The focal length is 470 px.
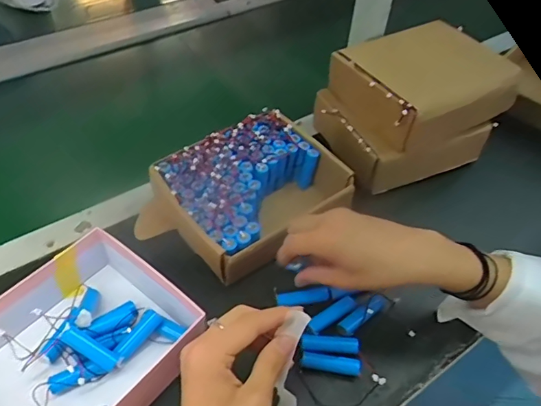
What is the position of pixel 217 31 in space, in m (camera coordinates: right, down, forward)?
(-0.089, -0.287, 0.785)

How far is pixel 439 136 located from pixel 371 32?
178mm

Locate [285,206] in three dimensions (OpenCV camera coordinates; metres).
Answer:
(0.016, 0.003, 0.522)

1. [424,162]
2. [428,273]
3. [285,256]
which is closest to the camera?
[428,273]

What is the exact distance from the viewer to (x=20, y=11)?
0.848m

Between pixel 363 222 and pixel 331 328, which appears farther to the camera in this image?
pixel 331 328

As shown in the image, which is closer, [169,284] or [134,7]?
[169,284]

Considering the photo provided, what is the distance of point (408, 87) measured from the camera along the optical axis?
53.7 centimetres

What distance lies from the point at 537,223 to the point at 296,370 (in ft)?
1.134

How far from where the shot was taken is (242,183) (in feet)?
1.539

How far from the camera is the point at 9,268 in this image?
1.482 ft

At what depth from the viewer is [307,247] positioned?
376 millimetres

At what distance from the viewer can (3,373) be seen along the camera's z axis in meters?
0.382

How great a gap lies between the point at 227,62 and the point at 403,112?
439mm

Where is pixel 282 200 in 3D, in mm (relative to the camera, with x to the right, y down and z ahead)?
(13, -3, 522)

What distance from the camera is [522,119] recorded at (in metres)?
0.536

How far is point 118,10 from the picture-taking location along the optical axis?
3.180ft

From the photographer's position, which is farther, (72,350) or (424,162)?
(424,162)

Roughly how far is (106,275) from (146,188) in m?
0.104

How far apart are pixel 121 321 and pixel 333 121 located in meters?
0.319

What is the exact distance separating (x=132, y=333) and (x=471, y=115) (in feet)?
1.295

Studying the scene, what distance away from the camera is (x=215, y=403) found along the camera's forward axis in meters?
0.285

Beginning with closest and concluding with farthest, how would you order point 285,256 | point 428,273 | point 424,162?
point 428,273
point 285,256
point 424,162
